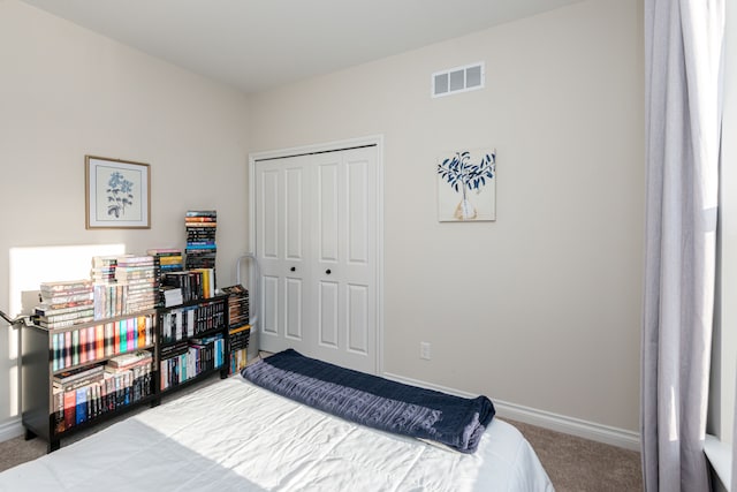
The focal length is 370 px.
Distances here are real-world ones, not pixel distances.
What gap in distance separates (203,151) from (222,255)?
3.30 ft

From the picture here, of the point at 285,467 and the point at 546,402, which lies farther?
the point at 546,402

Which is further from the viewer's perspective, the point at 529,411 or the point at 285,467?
the point at 529,411

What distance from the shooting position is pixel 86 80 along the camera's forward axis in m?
2.67

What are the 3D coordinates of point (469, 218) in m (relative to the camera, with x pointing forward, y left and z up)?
(2.74, -0.74, 0.20)

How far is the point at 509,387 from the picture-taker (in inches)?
105

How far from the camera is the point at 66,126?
2.56 meters

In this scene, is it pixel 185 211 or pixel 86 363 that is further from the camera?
pixel 185 211

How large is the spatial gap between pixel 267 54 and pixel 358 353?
265 cm

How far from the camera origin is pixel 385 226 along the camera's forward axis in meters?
3.14

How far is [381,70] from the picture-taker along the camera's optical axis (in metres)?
3.11

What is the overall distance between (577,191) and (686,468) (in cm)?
159

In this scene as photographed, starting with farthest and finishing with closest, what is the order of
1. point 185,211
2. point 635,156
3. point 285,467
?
point 185,211
point 635,156
point 285,467

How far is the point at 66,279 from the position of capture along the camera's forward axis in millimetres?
2549

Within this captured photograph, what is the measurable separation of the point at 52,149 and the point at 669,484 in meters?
3.70

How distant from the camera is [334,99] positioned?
11.0 feet

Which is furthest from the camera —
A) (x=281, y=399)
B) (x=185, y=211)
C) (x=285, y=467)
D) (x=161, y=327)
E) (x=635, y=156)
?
(x=185, y=211)

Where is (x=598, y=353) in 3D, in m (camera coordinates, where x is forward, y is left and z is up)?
(2.37, -1.47, -0.69)

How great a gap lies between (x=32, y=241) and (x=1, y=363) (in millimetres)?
779

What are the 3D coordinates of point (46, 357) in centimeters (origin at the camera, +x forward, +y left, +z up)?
(216, 188, -65)

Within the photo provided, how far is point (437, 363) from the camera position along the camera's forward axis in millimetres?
2938

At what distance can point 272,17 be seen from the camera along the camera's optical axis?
8.26ft

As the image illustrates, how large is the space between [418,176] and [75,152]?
8.16 ft
